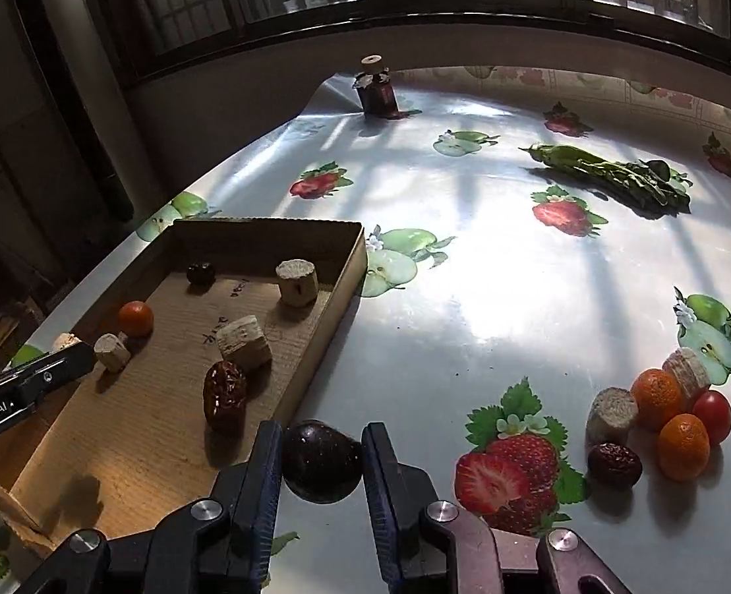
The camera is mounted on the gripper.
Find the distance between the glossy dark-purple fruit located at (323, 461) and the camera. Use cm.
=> Maybe 10.7 centimetres.
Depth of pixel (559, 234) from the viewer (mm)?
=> Approximately 319 millimetres.
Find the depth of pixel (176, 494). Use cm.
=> Roughly 19.3 centimetres.
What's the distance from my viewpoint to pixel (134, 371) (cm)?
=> About 26.9 centimetres.
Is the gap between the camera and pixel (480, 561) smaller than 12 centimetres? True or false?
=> True
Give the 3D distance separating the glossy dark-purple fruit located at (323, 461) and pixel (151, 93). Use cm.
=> About 204.3 centimetres, straight-line.
